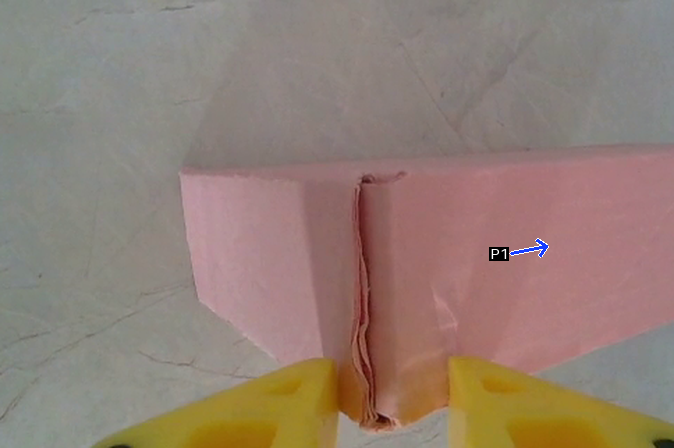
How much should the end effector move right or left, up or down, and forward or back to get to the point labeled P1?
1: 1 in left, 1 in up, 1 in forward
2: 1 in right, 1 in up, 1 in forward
2
